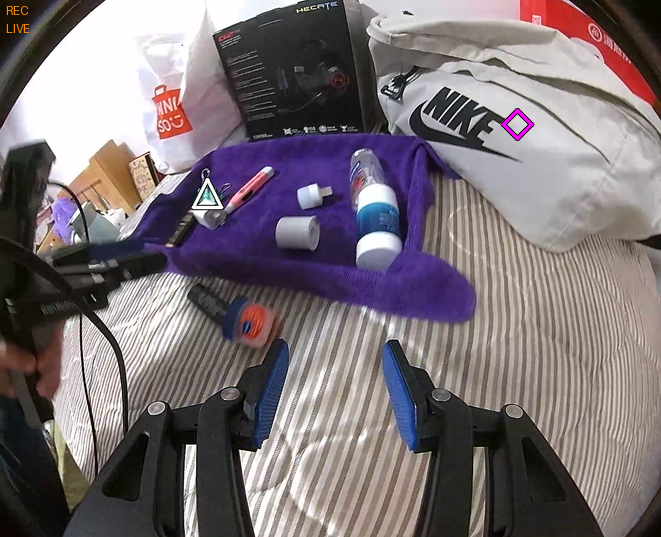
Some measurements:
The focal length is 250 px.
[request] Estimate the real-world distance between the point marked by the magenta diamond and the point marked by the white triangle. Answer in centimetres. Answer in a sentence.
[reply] The distance is about 35.8 cm.
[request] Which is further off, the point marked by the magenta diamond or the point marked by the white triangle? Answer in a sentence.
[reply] It's the point marked by the white triangle.
